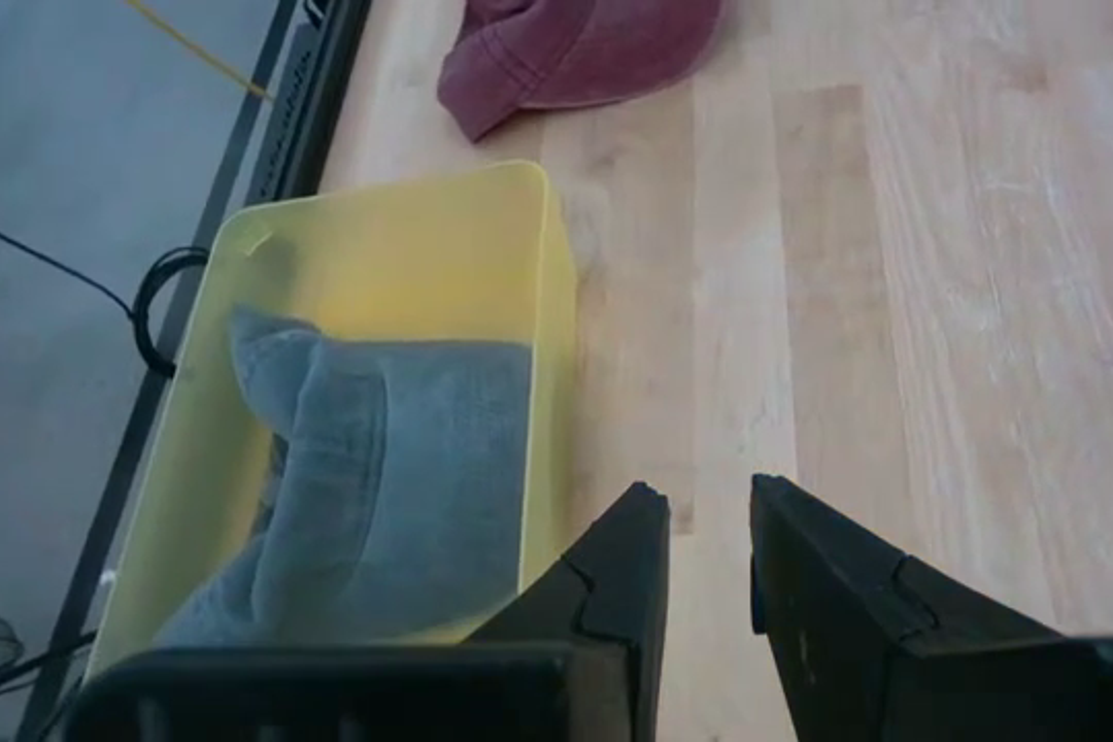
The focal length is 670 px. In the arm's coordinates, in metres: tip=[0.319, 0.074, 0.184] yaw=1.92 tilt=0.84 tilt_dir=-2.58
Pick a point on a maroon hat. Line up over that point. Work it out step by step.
Maroon hat: pixel (545, 52)
Where the gripper would land: (768, 626)
Offset right in the image ≈ -0.099 m
Offset up in the image ≈ 0.310 m
Image right, in the arm's axes = (cos(yaw), sin(yaw)) = (cos(1.92), sin(1.92)) = (-0.342, 0.940)
Image up, in the arm's axes = (-sin(yaw), cos(yaw)) = (-0.940, -0.342)
Move = offset right * image right + offset up * image up = -0.099 * (-0.342, 0.940) + 0.310 * (-0.940, -0.342) = (-0.258, -0.199) m
Goal = tip + move = (0.319, 0.074) + (-0.258, -0.199) = (0.061, -0.125) m
Length of the move = sqrt((-0.258)^2 + (-0.199)^2) = 0.326 m
Lined up to begin with (within 0.02 m)? 0.326 >= 0.02, so no
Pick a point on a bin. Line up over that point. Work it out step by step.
Bin: pixel (425, 258)
Where the gripper would land: (768, 626)
Offset right in the image ≈ -0.168 m
Offset up in the image ≈ 0.190 m
Image right, in the arm's axes = (cos(yaw), sin(yaw)) = (cos(1.92), sin(1.92)) = (-0.342, 0.940)
Image up, in the arm's axes = (-sin(yaw), cos(yaw)) = (-0.940, -0.342)
Move = offset right * image right + offset up * image up = -0.168 * (-0.342, 0.940) + 0.190 * (-0.940, -0.342) = (-0.121, -0.223) m
Goal = tip + move = (0.319, 0.074) + (-0.121, -0.223) = (0.198, -0.149) m
Length of the move = sqrt((-0.121)^2 + (-0.223)^2) = 0.254 m
Lined up to begin with (within 0.02 m)? 0.254 >= 0.02, so no
